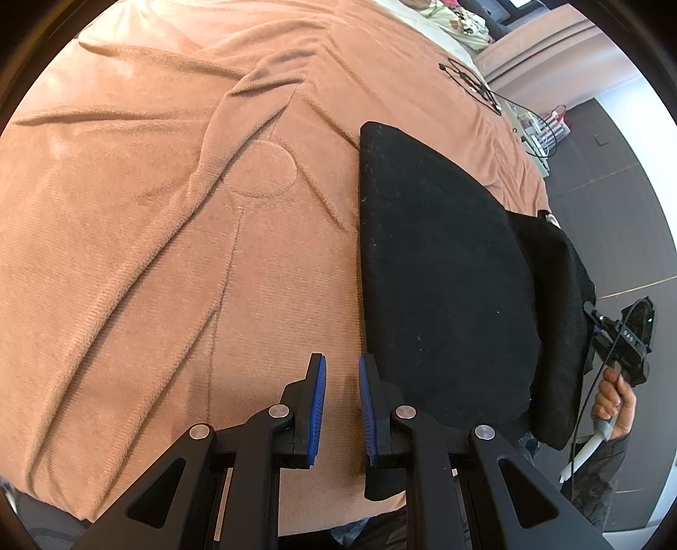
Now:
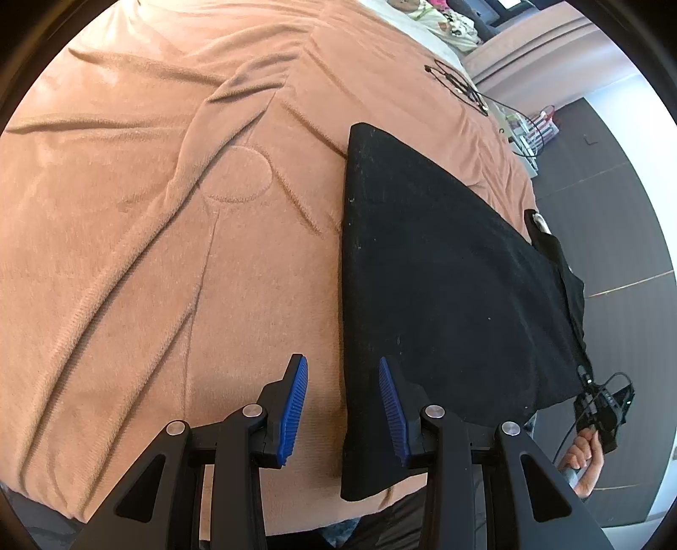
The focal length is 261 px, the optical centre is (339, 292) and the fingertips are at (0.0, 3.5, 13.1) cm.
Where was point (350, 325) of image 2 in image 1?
[371, 325]
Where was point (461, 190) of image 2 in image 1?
[475, 189]
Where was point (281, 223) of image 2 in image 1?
[307, 220]
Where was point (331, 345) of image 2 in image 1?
[357, 345]
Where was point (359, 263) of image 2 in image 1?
[376, 262]
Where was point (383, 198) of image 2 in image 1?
[395, 197]
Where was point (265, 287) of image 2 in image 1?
[292, 285]
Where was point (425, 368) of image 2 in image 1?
[440, 367]
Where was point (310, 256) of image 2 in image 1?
[336, 255]
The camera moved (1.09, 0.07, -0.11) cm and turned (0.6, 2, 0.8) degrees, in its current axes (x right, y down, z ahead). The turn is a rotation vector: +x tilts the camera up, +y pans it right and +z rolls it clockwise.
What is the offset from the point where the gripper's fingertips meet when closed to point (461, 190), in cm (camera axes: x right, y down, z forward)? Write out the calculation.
In image 1: (475, 189)
Lens distortion: too large to triangulate
Estimated depth ≈ 24.6 cm
Right of the camera ≈ 13.3 cm
Down from the camera ≈ -11.1 cm
Offset = (right, down, depth) - fingertips = (13.3, -11.1, 24.6) - (0.0, 3.5, 13.1) = (13.3, -14.6, 11.5) cm
Would the fingertips close on that exact spot? no
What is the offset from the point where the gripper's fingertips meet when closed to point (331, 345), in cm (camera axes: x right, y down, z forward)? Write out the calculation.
In image 1: (357, 345)
Lens distortion: small
Without the rotation = (357, 345) rotated by (-0.6, -2, -0.8) degrees = (349, 348)
Parallax in x = 349 - 331 = 18 px
Pixels from centre = 349 - 339 = 10 px
Depth = (focal length · move right - pixels from centre · move ahead) / parallax = (261 · 1.09 - 10 · (-0.11)) / 18 = (284.49 - (-1.1)) / 18 = 285.59 / 18 = 15.9 cm
Right of the camera = (x - centre x) · depth / focal length = (331 - 339) · 15.9 / 261 = -0.5 cm
Down from the camera = (y - centre y) · depth / focal length = (345 - 292) · 15.9 / 261 = 3.2 cm
Offset = (right, down, depth) - fingertips = (-0.5, 3.2, 15.9) - (0.0, 3.5, 13.1) = (-0.5, -0.3, 2.8) cm
Would the fingertips close on that exact spot? no
